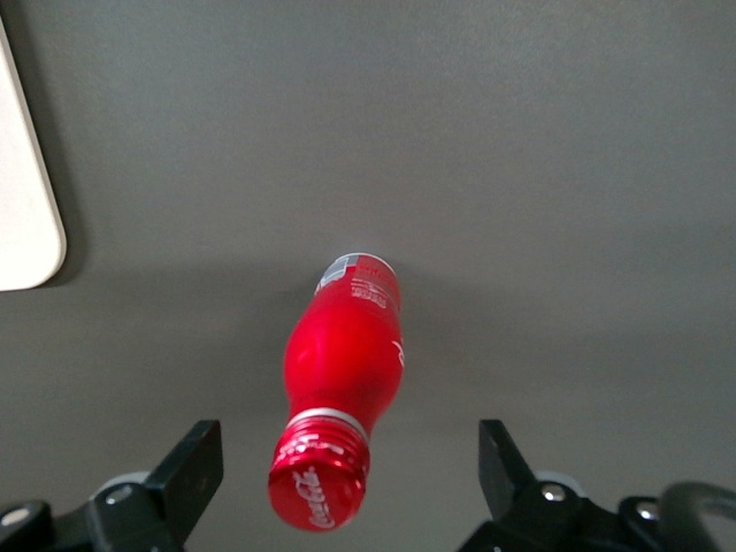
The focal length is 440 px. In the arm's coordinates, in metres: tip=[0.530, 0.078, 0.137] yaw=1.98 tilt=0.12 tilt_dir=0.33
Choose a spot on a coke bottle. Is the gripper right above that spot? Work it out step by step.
Coke bottle: at (343, 368)
Going straight down, the gripper lands at: (345, 428)
Gap right in the image ~ 0.001 m
Gap up in the image ~ 0.025 m
Image right, in the arm's axes = (cos(yaw), sin(yaw)) = (cos(1.98), sin(1.98)) = (-0.398, 0.917)
Image up, in the arm's axes = (-sin(yaw), cos(yaw)) = (-0.917, -0.398)
Move = gap right * image right + gap up * image up = 0.001 * (-0.398, 0.917) + 0.025 * (-0.917, -0.398) = (-0.023, -0.009) m
Target = tip + move = (0.530, 0.078) + (-0.023, -0.009) = (0.507, 0.069) m
Distance to move = sqrt((-0.023)**2 + (-0.009)**2) = 0.025 m
Lined up (within 0.02 m)? 0.025 >= 0.02, so no
